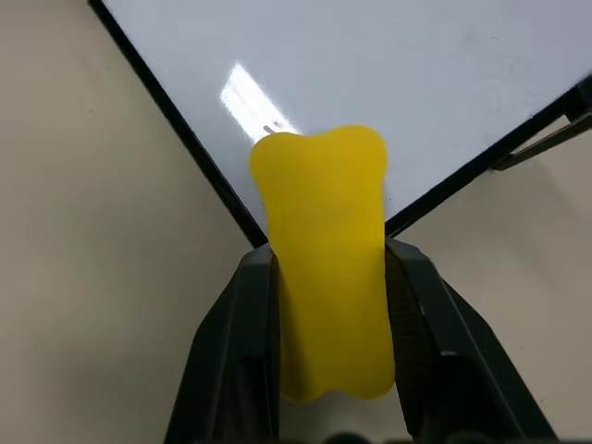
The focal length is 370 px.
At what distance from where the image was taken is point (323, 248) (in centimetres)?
8.7

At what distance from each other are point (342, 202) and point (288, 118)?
0.123 feet

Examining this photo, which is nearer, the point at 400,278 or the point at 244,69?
the point at 400,278

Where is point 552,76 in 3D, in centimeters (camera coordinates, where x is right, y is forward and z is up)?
(7.5, 10.4, 4.2)

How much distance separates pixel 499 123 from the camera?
0.103 meters

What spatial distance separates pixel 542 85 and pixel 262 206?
0.088 m

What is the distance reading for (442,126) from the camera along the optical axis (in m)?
0.105

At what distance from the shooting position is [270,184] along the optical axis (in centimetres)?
9.2

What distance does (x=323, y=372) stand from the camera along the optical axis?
85mm

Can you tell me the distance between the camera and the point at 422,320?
2.58 inches

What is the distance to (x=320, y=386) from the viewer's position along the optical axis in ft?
0.280

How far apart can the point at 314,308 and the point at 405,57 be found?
0.262 ft

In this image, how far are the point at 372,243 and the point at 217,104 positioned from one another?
6.6 cm

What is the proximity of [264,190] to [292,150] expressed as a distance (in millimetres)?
12

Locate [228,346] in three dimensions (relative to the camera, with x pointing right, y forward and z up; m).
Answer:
(-0.011, 0.063, -0.021)

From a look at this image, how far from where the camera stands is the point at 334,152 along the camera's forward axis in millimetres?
91

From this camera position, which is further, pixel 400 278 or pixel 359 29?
pixel 359 29

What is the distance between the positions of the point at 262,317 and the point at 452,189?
7.0cm

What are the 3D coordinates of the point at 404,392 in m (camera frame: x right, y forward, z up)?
(0.024, 0.077, -0.036)

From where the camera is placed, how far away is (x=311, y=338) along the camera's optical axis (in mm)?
86

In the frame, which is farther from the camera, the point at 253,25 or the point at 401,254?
the point at 253,25
